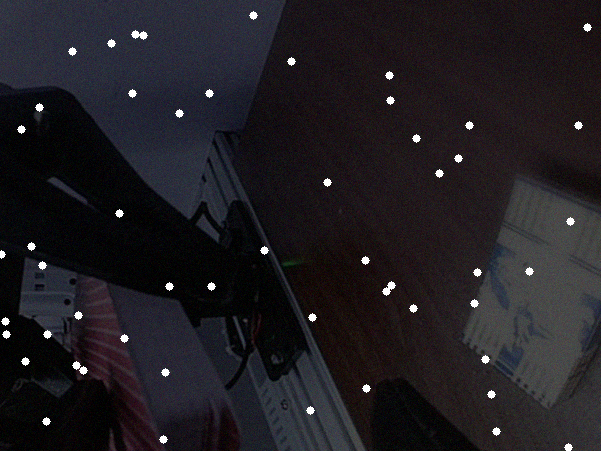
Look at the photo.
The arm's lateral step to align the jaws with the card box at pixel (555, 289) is fourteen centimetres to the right.
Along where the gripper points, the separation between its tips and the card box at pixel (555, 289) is six centimetres.
